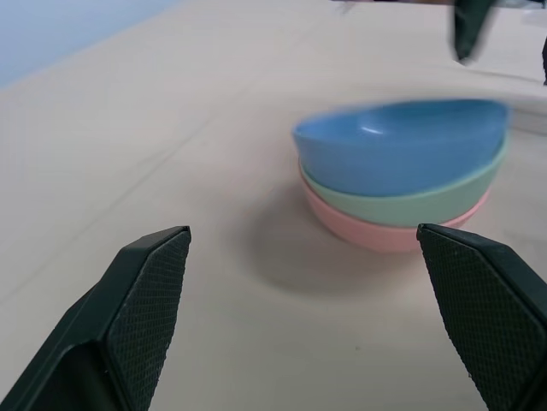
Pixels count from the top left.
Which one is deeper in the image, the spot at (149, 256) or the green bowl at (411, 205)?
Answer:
The green bowl at (411, 205).
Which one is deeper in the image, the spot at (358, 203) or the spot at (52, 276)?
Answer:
The spot at (52, 276).
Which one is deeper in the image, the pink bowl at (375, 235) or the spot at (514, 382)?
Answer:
The pink bowl at (375, 235).
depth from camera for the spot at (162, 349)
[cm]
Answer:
About 8 cm.
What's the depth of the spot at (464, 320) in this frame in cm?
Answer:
About 8 cm.
